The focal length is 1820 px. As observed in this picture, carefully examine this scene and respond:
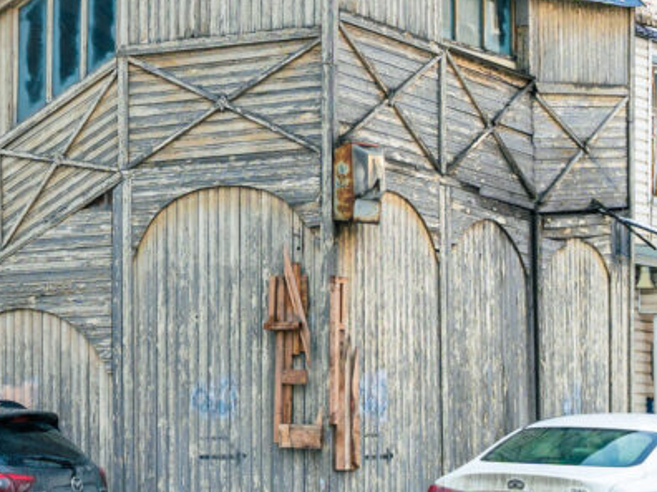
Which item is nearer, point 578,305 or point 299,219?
point 299,219

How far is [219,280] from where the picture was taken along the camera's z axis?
14654 millimetres

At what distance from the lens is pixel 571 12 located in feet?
61.8

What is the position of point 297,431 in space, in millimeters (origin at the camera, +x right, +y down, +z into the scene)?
(-242, 1431, 14173)

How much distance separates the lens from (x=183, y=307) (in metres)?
14.7

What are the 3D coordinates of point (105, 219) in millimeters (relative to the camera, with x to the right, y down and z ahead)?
(-1856, -217, 15088)

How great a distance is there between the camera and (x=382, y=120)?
15.3m

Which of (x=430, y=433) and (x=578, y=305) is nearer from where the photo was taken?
(x=430, y=433)

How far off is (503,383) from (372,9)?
390 centimetres

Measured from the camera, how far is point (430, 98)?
16247 mm

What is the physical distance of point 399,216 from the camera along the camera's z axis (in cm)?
1534

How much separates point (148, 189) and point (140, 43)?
49.0 inches

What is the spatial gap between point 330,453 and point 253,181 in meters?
2.23

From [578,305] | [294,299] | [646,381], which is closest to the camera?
[294,299]

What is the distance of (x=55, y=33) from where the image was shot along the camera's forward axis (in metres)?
15.5

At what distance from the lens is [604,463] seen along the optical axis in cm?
1283

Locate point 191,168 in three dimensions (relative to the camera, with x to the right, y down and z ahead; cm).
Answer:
(-111, -63, 1481)

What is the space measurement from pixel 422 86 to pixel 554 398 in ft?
12.0

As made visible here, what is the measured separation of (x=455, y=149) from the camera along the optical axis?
654 inches

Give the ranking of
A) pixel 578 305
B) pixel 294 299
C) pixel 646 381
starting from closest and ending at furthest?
pixel 294 299, pixel 578 305, pixel 646 381

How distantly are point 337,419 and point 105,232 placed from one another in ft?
8.40

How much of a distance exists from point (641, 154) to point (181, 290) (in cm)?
917
